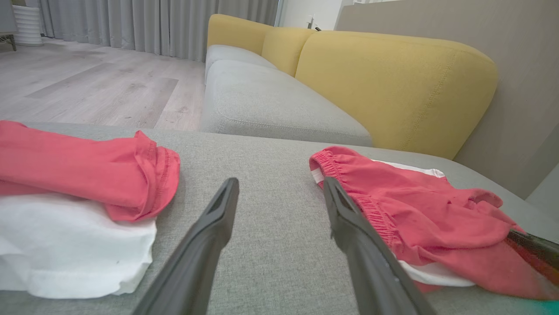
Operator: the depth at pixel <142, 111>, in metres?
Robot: 1.250 metres
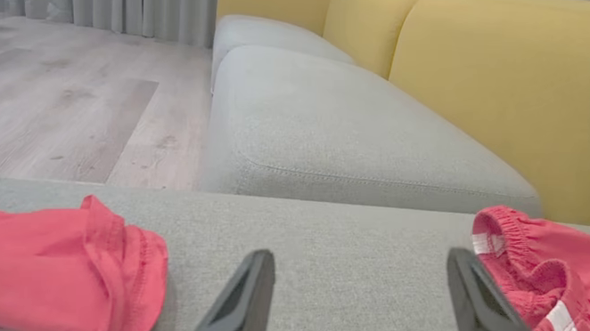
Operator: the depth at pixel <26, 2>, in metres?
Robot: 3.330 metres
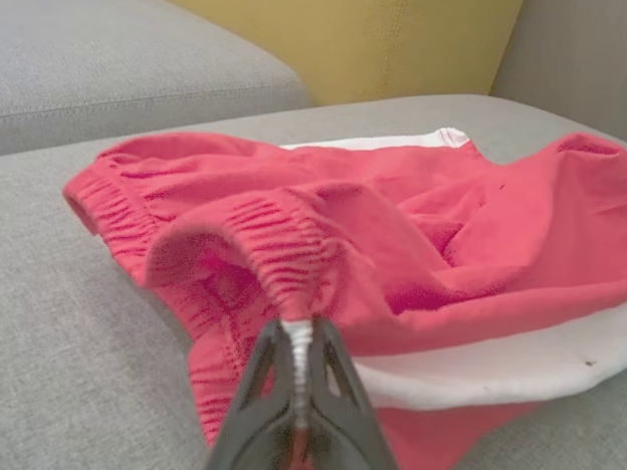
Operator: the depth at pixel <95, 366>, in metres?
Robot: 0.167 metres
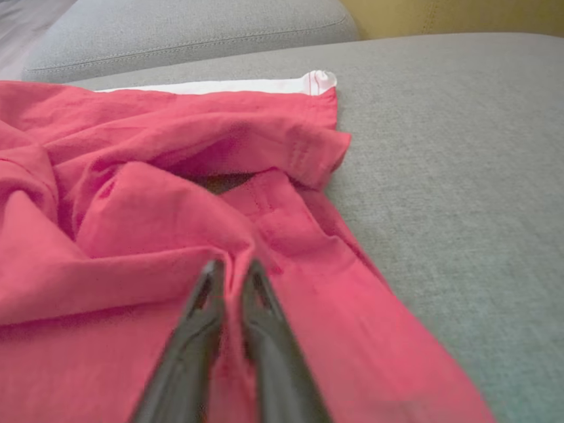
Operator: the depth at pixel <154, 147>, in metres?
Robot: 0.119 metres
